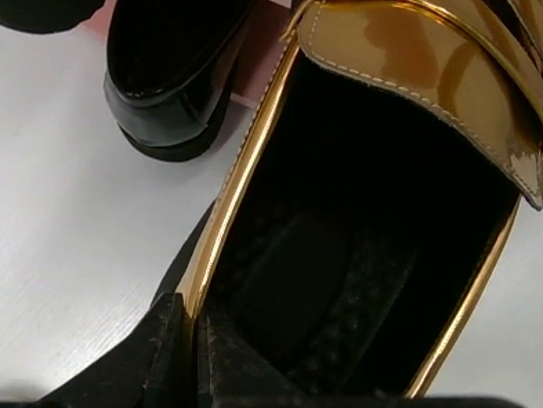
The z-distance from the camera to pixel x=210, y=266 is 12cm.
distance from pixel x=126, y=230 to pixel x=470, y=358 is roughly 27cm
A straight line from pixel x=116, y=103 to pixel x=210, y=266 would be 20cm long.
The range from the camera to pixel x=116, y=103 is 30cm.
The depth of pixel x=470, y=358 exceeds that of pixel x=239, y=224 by 24cm.
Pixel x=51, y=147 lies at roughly 41cm from the camera.
